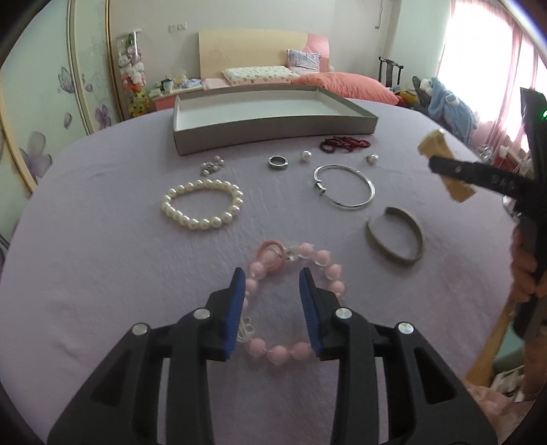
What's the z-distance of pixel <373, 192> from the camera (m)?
about 0.209 m

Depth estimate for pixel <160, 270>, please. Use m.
about 0.140 m

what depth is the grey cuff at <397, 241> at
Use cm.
about 17.1 cm

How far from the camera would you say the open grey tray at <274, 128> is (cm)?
about 26.0 cm

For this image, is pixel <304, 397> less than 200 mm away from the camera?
yep

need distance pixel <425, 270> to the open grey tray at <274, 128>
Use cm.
about 24.3 cm

